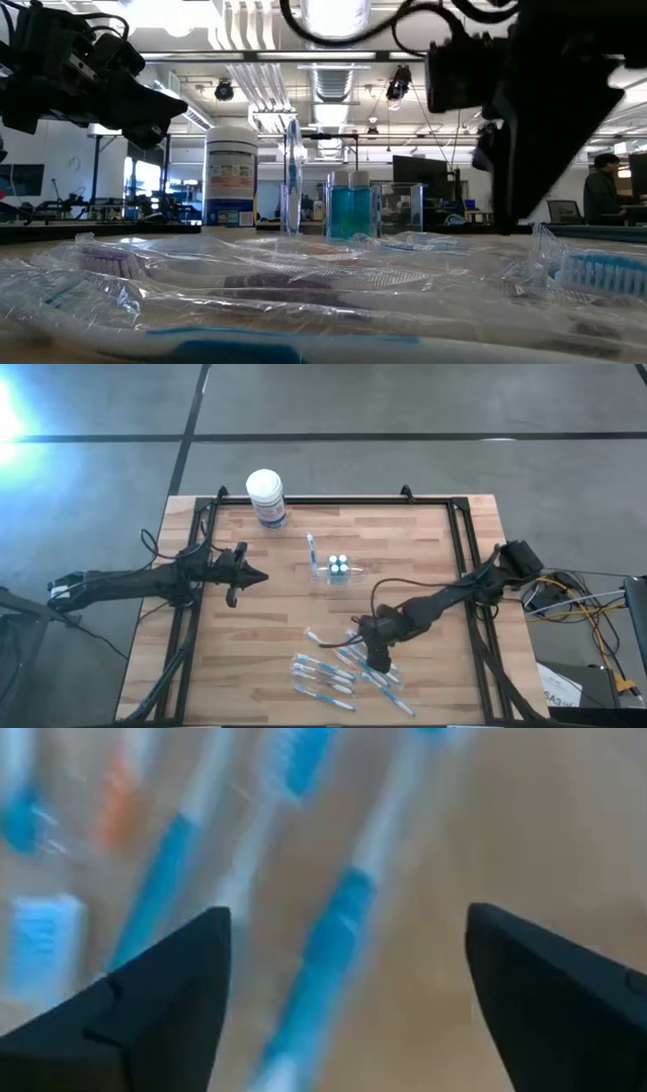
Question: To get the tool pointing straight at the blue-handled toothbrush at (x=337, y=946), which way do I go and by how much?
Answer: 0 cm left; 2 cm down

